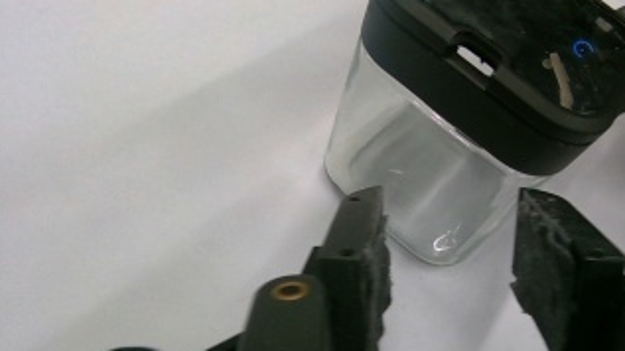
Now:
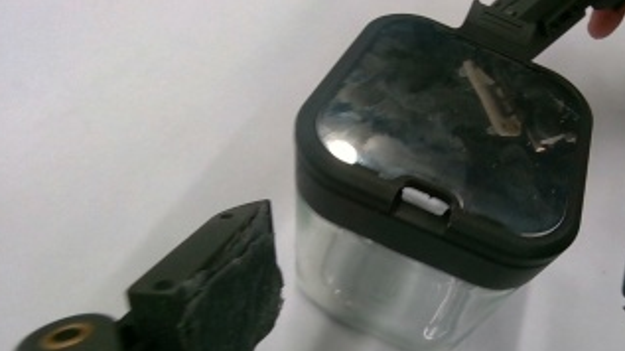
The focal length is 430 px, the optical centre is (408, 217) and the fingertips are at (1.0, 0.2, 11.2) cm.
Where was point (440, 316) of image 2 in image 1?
[456, 224]
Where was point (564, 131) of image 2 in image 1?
[617, 55]
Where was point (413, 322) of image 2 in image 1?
[426, 227]
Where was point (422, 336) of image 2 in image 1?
[432, 246]
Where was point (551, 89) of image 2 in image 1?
[613, 25]
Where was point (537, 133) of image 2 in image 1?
[595, 47]
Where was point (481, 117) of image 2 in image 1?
[544, 18]
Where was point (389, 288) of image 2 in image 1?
[417, 181]
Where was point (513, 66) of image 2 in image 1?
out of view
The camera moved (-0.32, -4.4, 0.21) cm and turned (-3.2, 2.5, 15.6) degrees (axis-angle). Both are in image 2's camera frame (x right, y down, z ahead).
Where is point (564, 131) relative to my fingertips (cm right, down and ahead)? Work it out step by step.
In image 1: (617, 55)
Lens distortion: small
Corrected for the turn = (617, 55) rotated by (3.2, -2.5, -15.6) degrees = (545, -18)
Disparity in y = -18 − 131 = -149 px
Pixels from centre = -18 − 217 = -235 px
Depth = (focal length × move down − pixels from centre × move ahead) / disparity = (430 × (-4.4) − (-235) × 0.21) / (-149) = (-1892 − (-49.35)) / (-149) = -1842.65 / (-149) = 12.4 cm
Right of the camera = (x − centre x) × depth / focal length = (564 − 408) × 12.4 / 430 = 4.5 cm
Down from the camera = (y − centre y) × depth / focal length = (131 − 217) × 12.4 / 430 = -2.5 cm
Offset = (right, down, depth) − fingertips = (4.5, -2.5, 12.4) − (1.0, 0.2, 11.2) = (3.5, -2.7, 1.2) cm
Between the fingers? no
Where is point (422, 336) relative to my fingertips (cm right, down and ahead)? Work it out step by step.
In image 1: (432, 246)
Lens distortion: small
Corrected for the turn = (432, 246) rotated by (3.2, -2.5, -15.6) degrees = (417, 217)
Disparity in y = 217 − 336 = -119 px
Pixels from centre = 217 − 217 = 0 px
Depth = (focal length × move down − pixels from centre × move ahead) / disparity = (430 × (-4.4) − 0 × 0.21) / (-119) = (-1892 − 0) / (-119) = -1892 / (-119) = 15.9 cm
Right of the camera = (x − centre x) × depth / focal length = (422 − 408) × 15.9 / 430 = 0.5 cm
Down from the camera = (y − centre y) × depth / focal length = (336 − 217) × 15.9 / 430 = 4.4 cm
Offset = (right, down, depth) − fingertips = (0.5, 4.4, 15.9) − (1.0, 0.2, 11.2) = (-0.5, 4.2, 4.7) cm
Between the fingers? no
